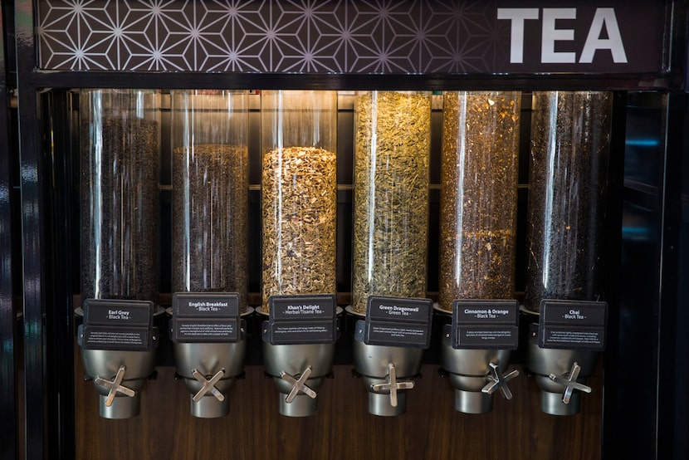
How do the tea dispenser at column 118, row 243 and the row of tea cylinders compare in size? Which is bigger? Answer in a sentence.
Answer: bigger is the row of tea cylinders
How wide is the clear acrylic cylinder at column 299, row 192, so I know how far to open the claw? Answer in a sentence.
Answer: It measures about 0.5 feet.
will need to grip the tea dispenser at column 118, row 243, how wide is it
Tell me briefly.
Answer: Around 0.5 feet across.
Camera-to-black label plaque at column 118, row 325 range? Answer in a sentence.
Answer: The black label plaque at column 118, row 325 sits about 7.3 feet away.
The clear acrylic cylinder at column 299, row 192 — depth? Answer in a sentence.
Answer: It's roughly 7.6 feet from the lens.
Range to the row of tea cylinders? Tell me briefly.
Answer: Around 7.6 feet.
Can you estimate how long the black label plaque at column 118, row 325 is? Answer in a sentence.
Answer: It comes to about 0.5 feet.
